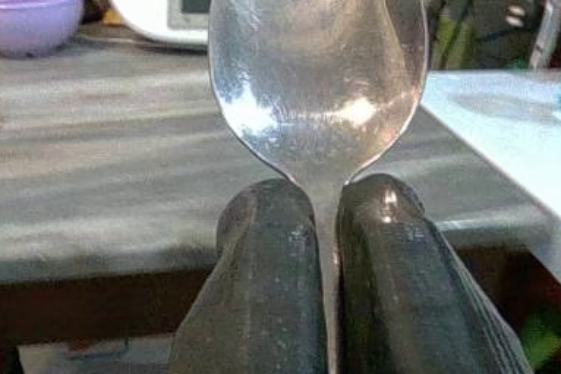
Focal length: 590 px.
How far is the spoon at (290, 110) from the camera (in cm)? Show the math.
Real span ≈ 3.9 cm
Opposite edges: (220, 110), (415, 110)
Apparent span = 415 - 220 = 195 px
Depth = focal length · real span / apparent span = 590 · 3.9 / 195 = 11.8 cm
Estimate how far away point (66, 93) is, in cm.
57.7
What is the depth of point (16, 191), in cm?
39.3
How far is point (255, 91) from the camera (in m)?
0.122
